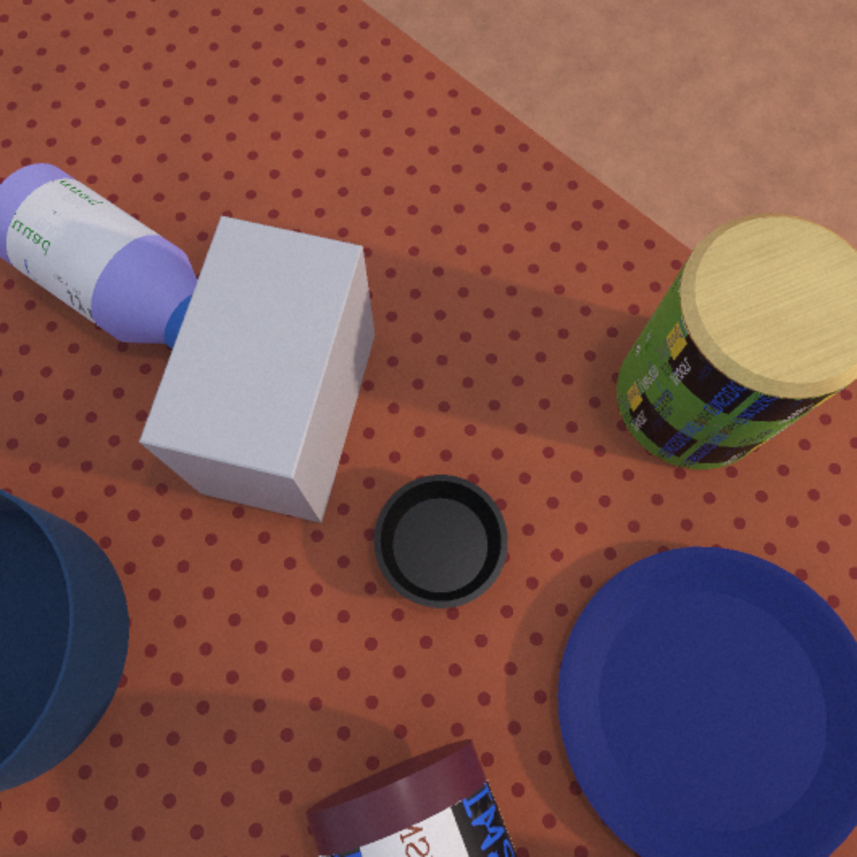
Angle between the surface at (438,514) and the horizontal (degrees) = 0
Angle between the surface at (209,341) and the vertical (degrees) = 90
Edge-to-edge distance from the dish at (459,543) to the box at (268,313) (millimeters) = 26
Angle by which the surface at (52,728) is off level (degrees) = 89
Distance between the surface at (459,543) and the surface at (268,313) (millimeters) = 137
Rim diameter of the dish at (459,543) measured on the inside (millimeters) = 53
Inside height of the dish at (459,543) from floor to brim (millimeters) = 13
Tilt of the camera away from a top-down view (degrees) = 17
